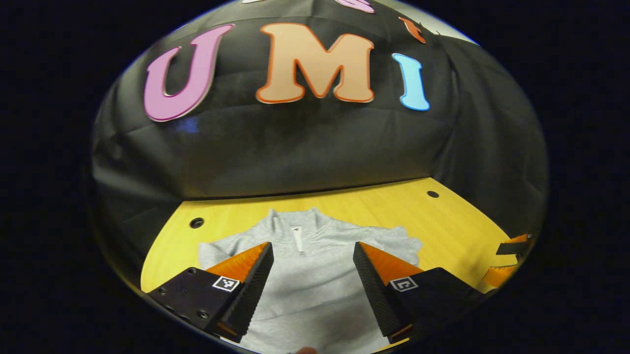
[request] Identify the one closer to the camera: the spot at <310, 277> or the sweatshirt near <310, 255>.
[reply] The spot at <310, 277> is closer to the camera.
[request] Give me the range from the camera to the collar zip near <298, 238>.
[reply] Somewhere near 0.336m.
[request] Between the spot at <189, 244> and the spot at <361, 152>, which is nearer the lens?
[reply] The spot at <189, 244> is the nearer one.
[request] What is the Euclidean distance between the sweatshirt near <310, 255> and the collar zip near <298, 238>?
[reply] Roughly 0.058m in a straight line.
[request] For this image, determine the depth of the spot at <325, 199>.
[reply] Its depth is about 0.508m.
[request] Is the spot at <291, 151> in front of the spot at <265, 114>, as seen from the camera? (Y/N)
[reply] N.
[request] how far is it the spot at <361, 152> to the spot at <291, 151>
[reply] My estimate is 0.215m.
